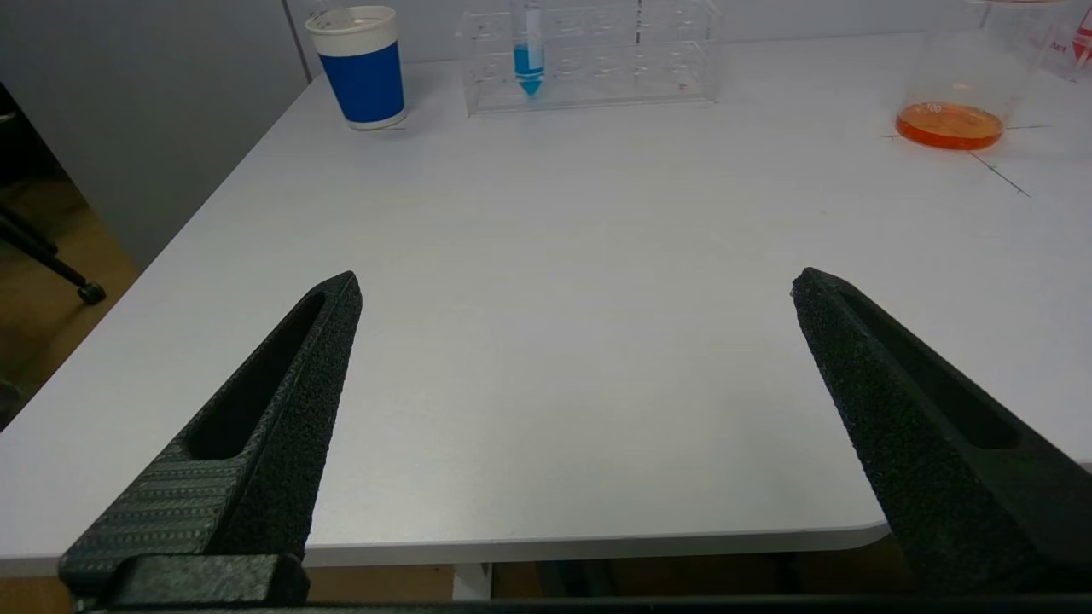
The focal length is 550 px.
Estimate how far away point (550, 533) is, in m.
0.213
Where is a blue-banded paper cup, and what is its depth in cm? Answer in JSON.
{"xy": [354, 45], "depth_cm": 46.4}
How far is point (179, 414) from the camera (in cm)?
27.4
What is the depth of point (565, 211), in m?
0.385
